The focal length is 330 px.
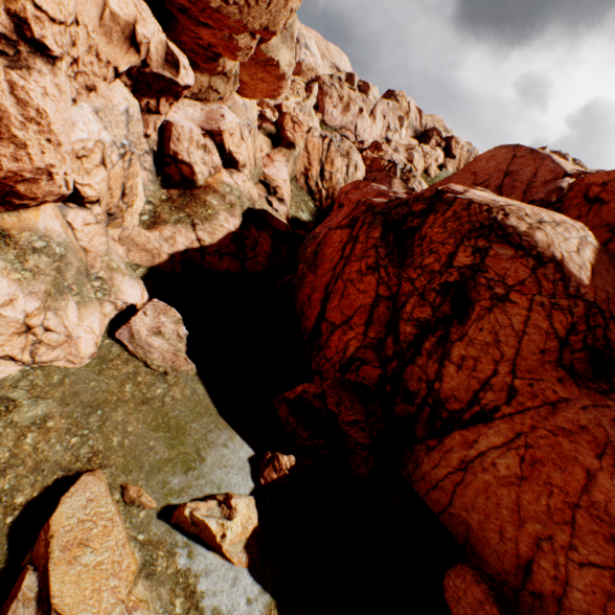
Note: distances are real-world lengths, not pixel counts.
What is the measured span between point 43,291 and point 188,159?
1391 centimetres

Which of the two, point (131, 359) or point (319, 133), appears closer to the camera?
point (131, 359)

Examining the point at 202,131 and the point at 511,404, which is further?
the point at 202,131

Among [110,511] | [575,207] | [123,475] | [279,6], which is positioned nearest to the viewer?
[110,511]

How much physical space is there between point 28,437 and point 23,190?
7056 millimetres

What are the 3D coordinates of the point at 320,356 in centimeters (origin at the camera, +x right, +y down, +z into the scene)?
(71, 251, 1764)

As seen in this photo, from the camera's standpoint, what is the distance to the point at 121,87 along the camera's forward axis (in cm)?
1374

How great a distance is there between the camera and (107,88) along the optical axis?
12799 millimetres

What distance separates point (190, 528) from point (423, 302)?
11400 millimetres

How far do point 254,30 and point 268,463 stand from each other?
1969cm

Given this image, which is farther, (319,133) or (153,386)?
(319,133)

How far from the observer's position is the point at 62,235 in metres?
11.9

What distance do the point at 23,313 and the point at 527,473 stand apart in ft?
57.9

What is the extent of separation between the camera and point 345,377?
1579cm

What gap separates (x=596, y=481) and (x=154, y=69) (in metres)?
23.0

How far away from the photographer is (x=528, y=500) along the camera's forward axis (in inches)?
465

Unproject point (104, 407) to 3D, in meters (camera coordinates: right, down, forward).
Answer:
(-6.72, 3.28, 11.38)

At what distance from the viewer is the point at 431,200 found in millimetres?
16863

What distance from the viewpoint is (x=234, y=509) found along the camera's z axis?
33.0 feet

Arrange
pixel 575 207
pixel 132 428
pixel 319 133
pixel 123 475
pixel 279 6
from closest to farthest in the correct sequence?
1. pixel 123 475
2. pixel 132 428
3. pixel 279 6
4. pixel 575 207
5. pixel 319 133

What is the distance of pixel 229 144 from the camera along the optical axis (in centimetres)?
2357

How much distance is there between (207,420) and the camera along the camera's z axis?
12855mm

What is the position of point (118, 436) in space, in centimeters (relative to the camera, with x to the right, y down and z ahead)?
(-595, 405, 1088)
